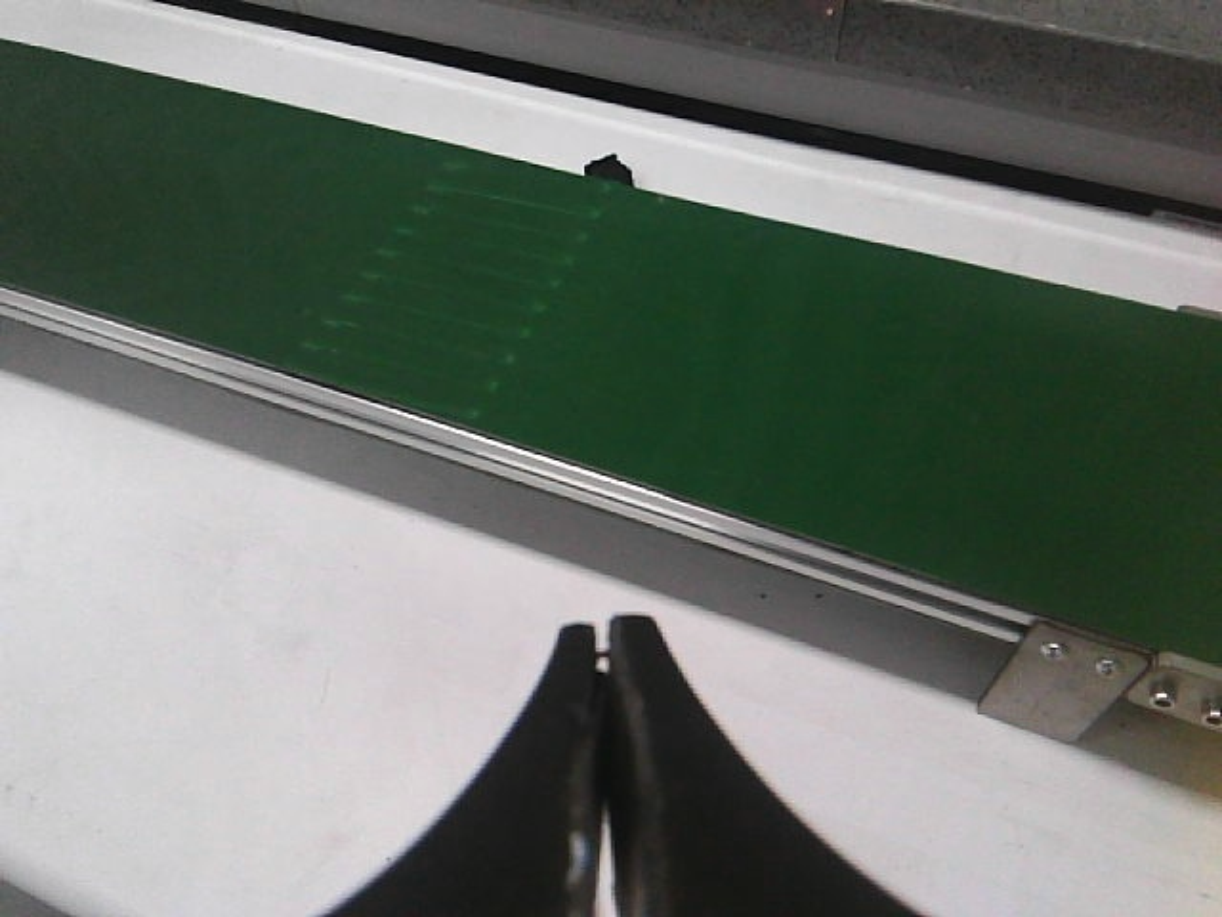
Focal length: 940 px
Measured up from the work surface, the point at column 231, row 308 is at 6.9 centimetres.
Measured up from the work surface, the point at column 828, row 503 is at 7.0 centimetres.
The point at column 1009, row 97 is 5.9 centimetres above the work surface.
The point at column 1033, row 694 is 2.7 centimetres above the work surface.
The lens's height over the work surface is 33.4 centimetres.
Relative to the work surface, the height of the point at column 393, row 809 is 0.0 centimetres.
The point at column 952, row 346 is 7.0 centimetres above the work surface.
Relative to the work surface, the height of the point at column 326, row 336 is 7.0 centimetres.
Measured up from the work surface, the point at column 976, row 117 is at 3.7 centimetres.
